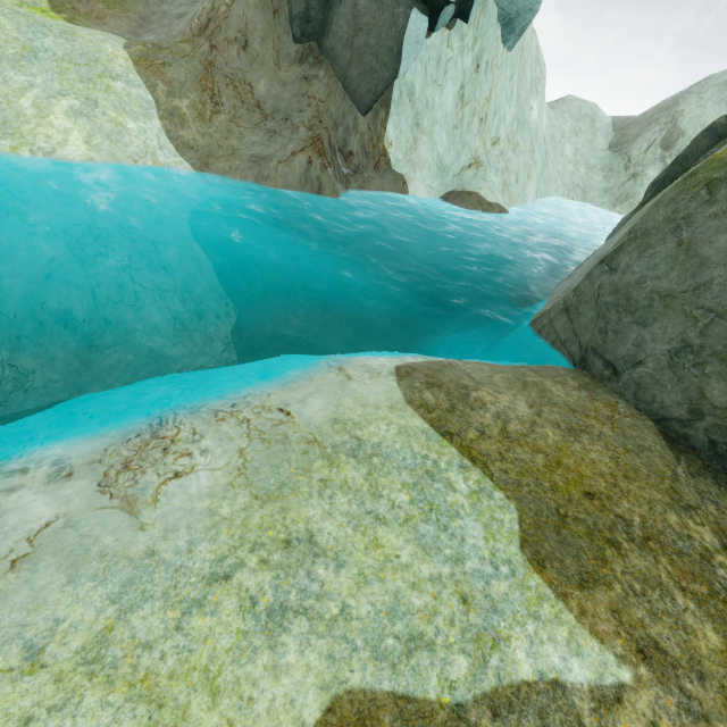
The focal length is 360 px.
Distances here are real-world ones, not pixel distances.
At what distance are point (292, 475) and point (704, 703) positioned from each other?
16.9ft

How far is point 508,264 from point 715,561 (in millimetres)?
20179

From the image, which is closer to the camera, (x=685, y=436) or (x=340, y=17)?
(x=685, y=436)

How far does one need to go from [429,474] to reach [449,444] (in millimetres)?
752

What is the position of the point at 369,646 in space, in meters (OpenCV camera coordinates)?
(0.06, 2.80, 3.59)

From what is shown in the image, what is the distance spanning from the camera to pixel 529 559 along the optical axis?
4.69 meters

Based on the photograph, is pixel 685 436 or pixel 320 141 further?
pixel 320 141

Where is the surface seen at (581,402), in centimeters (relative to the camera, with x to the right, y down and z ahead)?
(460, 83, 769)

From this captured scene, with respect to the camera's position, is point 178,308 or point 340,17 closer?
point 178,308

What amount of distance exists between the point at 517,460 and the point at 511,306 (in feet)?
51.0

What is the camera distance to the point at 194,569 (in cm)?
377

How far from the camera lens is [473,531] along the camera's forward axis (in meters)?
4.82

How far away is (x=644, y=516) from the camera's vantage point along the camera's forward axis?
568cm

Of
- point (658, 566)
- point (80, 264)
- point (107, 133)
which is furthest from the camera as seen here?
point (107, 133)

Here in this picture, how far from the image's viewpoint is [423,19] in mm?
17406

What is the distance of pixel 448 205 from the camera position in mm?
20359

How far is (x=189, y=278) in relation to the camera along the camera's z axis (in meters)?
13.8

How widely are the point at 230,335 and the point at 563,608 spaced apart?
13.3m

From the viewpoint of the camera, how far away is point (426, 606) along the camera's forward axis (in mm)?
3994

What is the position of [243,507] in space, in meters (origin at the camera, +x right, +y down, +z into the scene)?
(-1.45, 1.74, 4.39)

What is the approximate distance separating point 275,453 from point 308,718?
2.78 m

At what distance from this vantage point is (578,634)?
412cm

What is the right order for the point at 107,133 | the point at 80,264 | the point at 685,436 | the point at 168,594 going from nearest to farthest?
the point at 168,594 < the point at 685,436 < the point at 80,264 < the point at 107,133
